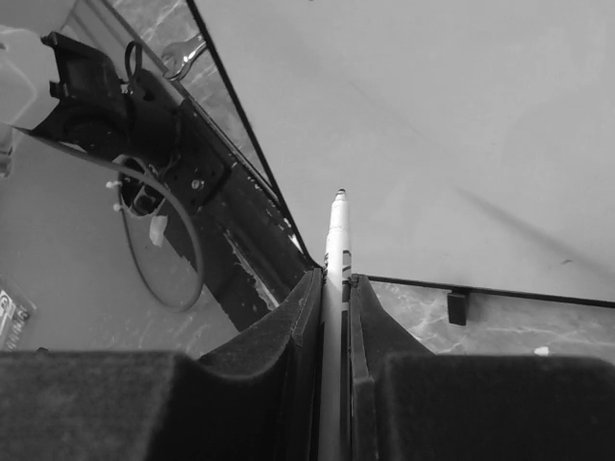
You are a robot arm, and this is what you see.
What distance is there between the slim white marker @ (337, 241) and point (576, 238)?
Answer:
16.2 cm
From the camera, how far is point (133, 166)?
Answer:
51.4 cm
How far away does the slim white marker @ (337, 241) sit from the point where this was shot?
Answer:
15.6 cm
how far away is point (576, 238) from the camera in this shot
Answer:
22.8 cm
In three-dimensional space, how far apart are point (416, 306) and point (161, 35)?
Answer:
44.6 cm
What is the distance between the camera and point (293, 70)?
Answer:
23.9 cm
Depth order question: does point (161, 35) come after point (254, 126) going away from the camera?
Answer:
Yes
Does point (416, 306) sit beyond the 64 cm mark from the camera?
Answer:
No
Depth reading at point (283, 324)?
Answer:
9.8 cm
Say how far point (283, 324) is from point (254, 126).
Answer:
20.4 cm
